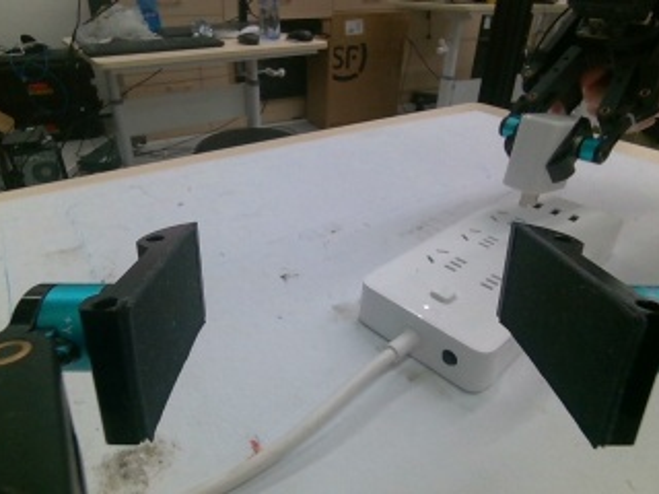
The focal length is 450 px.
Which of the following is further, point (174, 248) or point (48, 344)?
point (174, 248)

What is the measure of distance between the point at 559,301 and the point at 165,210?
375 mm

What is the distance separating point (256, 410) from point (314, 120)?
8.999 ft

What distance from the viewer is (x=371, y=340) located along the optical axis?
0.889ft

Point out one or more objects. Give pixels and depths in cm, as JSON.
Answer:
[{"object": "cardboard box", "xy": [367, 71], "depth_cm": 270.1}, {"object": "charger", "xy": [538, 155], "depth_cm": 29.9}, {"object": "strip", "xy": [482, 299], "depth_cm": 26.0}]

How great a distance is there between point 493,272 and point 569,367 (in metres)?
0.205

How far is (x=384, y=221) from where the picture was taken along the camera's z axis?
0.398 m

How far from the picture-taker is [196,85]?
2227mm

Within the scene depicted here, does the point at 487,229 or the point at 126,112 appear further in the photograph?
the point at 126,112

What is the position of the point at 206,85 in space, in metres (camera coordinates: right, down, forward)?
(-0.619, -0.814, 2.226)

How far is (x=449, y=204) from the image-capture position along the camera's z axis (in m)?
0.431

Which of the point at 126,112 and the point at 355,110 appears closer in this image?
the point at 126,112

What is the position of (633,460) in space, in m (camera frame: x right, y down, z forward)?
(0.140, 0.099, 0.210)

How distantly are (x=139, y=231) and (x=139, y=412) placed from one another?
1.082ft

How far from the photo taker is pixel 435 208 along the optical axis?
1.383 feet

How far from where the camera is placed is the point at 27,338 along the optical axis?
0.065 m

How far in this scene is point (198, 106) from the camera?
1898mm

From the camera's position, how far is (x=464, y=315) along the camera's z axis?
0.811 feet
